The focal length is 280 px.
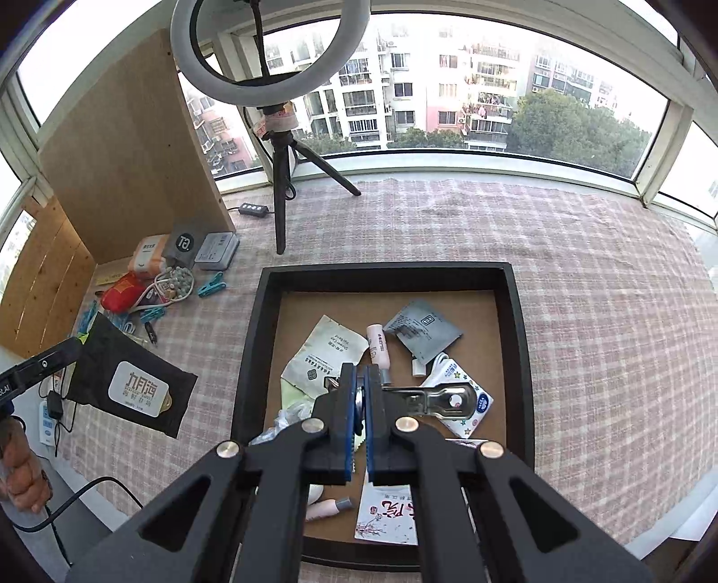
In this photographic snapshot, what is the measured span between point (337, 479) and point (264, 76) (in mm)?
366

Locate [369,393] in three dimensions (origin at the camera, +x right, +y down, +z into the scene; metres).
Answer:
(0.003, 0.034, 0.092)

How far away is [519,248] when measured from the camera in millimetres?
359

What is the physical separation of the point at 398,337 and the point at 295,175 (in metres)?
0.371

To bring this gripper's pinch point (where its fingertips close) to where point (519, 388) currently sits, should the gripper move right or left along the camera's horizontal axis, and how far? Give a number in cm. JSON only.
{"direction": "right", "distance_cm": 16.0}

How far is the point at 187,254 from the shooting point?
0.413m

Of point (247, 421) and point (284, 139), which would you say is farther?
point (284, 139)

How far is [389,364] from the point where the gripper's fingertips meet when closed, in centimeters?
16.8

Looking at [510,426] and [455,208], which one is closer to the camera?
[510,426]

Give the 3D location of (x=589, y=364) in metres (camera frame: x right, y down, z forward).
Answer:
(0.301, 0.090, 0.266)

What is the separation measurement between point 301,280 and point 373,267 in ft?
0.302

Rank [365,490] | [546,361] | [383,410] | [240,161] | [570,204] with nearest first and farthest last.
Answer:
[383,410] → [365,490] → [546,361] → [570,204] → [240,161]

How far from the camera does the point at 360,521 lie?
19.8 cm

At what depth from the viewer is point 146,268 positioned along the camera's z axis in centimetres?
38.3

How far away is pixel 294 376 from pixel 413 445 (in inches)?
10.03

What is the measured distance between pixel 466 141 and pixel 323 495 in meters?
0.637

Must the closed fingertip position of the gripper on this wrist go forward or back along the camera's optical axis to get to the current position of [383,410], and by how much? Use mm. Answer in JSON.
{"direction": "back", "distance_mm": 46}

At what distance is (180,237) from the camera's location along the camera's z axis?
40.8 centimetres

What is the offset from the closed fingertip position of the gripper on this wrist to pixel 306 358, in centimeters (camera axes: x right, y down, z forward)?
(-6.4, 3.3, 17.4)

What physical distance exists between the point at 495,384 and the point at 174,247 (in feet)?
1.733

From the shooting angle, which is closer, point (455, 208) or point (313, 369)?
point (313, 369)

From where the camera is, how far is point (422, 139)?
1.627ft

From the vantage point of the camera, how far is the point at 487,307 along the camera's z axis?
0.319 meters

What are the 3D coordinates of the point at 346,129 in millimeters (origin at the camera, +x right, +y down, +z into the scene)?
(-34, -368, 529)

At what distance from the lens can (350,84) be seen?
1.512 ft

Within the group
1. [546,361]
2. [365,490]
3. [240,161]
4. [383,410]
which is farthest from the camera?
[240,161]

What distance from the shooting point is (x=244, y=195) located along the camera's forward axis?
1.594ft
